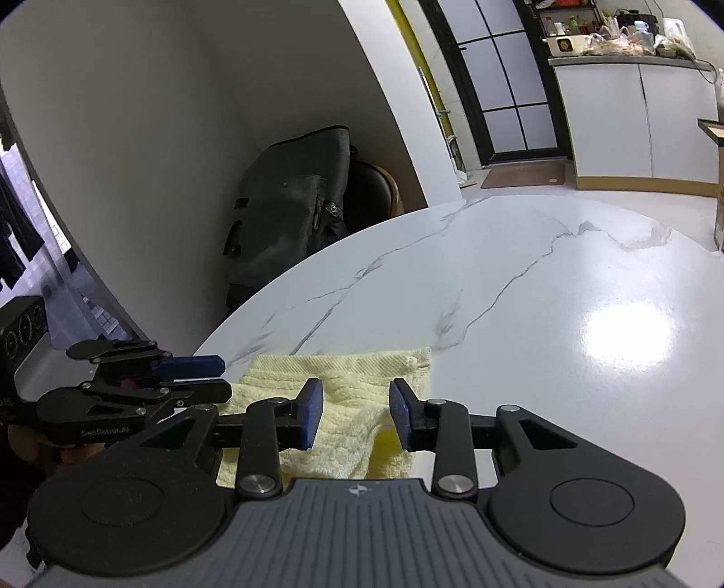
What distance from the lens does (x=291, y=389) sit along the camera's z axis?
0.826 feet

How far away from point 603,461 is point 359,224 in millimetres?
729

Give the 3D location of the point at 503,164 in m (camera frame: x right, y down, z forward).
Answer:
(1.105, -1.087, 2.240)

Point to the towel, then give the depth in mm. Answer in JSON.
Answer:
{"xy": [343, 393], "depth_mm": 219}

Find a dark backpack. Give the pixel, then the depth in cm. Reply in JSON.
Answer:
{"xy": [289, 212], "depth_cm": 72.7}

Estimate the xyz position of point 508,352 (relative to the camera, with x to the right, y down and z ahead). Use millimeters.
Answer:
(99, 30, 205)

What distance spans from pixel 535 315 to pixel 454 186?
2.820ft

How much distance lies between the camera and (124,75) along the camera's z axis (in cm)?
56.9

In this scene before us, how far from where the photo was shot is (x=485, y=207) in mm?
369

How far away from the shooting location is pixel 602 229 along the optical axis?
0.826 feet

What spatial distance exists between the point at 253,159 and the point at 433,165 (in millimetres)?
545

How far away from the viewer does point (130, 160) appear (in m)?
0.652

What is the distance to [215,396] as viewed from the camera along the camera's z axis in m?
0.230

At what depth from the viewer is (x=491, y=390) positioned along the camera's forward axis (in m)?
0.189

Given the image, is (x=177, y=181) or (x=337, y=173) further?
(x=177, y=181)

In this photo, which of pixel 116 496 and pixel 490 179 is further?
pixel 490 179

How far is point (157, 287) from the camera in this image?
76.4 centimetres

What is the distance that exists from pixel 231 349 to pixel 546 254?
13.04 inches

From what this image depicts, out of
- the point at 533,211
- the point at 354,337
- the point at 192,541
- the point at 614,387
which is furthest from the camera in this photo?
the point at 533,211
